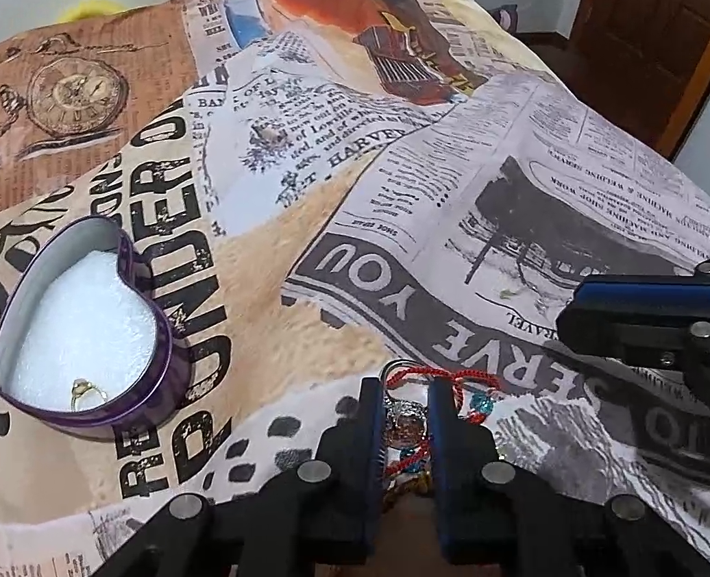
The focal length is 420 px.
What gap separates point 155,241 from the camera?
20.9cm

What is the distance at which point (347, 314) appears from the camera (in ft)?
0.479

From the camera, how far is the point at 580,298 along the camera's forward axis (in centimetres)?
11.9

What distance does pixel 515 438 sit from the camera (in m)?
0.120

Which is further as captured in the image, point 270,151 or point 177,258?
point 270,151

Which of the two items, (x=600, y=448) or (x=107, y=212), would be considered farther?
(x=107, y=212)

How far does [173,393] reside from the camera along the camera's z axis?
0.538 feet

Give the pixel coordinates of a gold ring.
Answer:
(85, 388)

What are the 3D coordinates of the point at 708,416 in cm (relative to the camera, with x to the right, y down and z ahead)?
(12.8, 4.9, 10.8)

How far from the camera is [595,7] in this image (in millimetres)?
1417

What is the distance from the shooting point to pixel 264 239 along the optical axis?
0.674 ft

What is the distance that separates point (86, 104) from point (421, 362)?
1.530 ft

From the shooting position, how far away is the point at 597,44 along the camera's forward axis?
4.952 ft

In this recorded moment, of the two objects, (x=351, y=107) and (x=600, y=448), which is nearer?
(x=600, y=448)

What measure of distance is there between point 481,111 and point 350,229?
158 mm

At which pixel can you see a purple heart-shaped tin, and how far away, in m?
(86, 324), 0.162 m

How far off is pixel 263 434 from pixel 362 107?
0.638 ft

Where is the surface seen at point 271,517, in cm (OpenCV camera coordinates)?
(-1.6, 4.1, 6.8)

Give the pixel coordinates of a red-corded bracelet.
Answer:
(473, 377)

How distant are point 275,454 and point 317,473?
45mm
